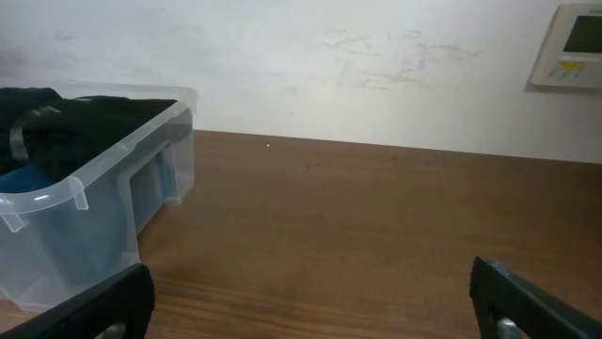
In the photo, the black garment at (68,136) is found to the left of the gripper.
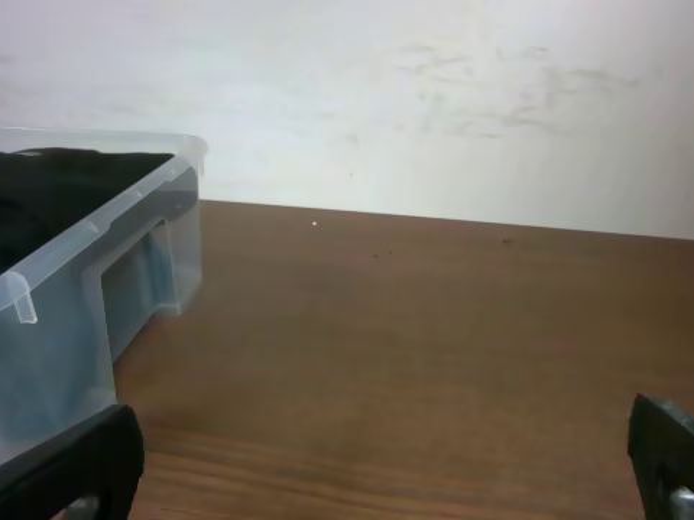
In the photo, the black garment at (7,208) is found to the left of the gripper.
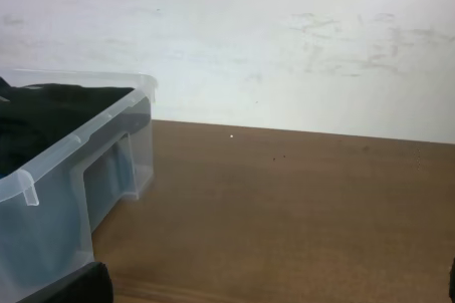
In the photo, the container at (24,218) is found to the left of the gripper.
